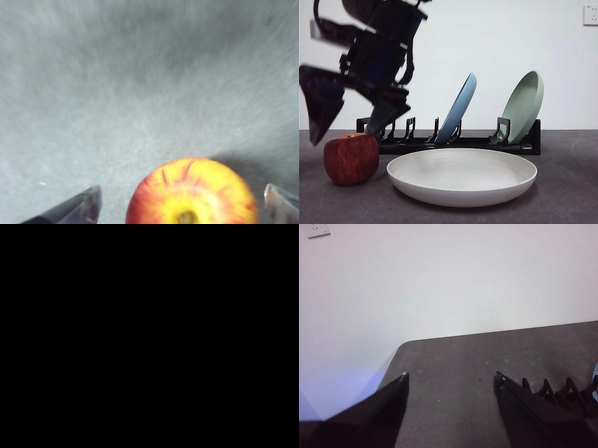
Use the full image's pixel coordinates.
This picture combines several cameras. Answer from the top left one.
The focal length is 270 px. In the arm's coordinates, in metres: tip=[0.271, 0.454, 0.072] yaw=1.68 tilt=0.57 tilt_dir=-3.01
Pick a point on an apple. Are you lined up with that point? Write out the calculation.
Apple: at (191, 217)
Spot straight below the gripper: (184, 192)
Error right in the picture ≈ 0.004 m
Error up in the picture ≈ -0.012 m
Picture right, in the arm's axes = (cos(yaw), sin(yaw)) = (cos(1.68), sin(1.68)) = (-0.109, 0.994)
Picture up, in the arm's axes = (-sin(yaw), cos(yaw)) = (-0.994, -0.109)
Move = error right × picture right + error up × picture up = 0.004 × (-0.109, 0.994) + (-0.012) × (-0.994, -0.109) = (0.011, 0.005) m
Target = tip + move = (0.271, 0.454) + (0.011, 0.005) = (0.282, 0.459) m
Length of the move = √(0.011² + 0.005²) = 0.012 m
Lined up (within 0.02 m)? 0.012 < 0.02, so yes
